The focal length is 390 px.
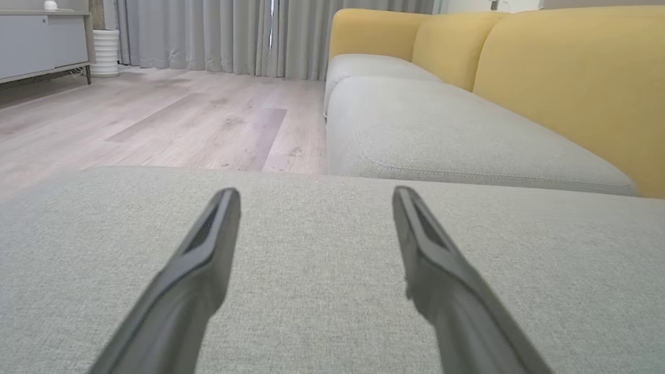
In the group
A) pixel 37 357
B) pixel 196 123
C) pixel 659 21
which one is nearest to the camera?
pixel 37 357

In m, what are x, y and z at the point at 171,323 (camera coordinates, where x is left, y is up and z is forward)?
(0.028, -0.024, 0.067)

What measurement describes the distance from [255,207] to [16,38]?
232.6 cm

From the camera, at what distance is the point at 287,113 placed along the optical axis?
2.342m

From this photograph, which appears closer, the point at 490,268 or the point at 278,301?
the point at 278,301

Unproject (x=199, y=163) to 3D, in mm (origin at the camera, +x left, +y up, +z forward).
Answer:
(520, 93, 1477)

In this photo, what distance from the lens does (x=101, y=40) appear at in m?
2.762

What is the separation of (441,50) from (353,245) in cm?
203.3

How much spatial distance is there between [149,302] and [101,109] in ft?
7.820

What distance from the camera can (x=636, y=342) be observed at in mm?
267

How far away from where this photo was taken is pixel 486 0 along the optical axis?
7.626 ft

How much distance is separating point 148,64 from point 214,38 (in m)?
0.709

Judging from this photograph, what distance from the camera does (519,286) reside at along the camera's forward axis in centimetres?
30.6

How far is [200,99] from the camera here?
8.166 ft

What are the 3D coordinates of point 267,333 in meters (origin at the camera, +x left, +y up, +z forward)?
(0.041, -0.092, 0.245)

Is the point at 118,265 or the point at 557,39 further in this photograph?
the point at 557,39

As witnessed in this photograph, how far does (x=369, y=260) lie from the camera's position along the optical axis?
0.323 meters

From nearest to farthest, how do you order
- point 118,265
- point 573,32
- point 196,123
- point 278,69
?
point 118,265 < point 573,32 < point 196,123 < point 278,69

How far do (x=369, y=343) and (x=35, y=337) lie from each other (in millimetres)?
206

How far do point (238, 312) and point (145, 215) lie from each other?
0.167 meters

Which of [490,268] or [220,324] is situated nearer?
[220,324]

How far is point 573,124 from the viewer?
100.5 cm

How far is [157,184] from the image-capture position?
43.9 cm
